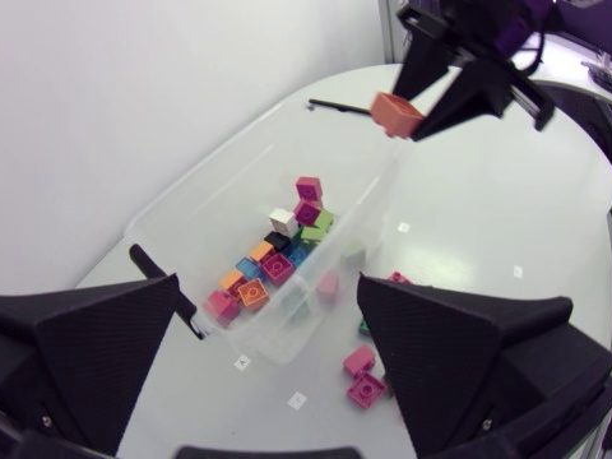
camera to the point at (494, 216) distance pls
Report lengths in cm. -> Depth: 40.2 cm.
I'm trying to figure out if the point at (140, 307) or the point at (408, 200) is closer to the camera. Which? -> I'd say the point at (140, 307).
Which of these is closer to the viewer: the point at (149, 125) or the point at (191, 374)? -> Pretty sure it's the point at (191, 374).
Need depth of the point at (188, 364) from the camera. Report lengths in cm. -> It's about 33.1 cm away.
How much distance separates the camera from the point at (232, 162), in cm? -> It's roughly 33.7 cm from the lens.
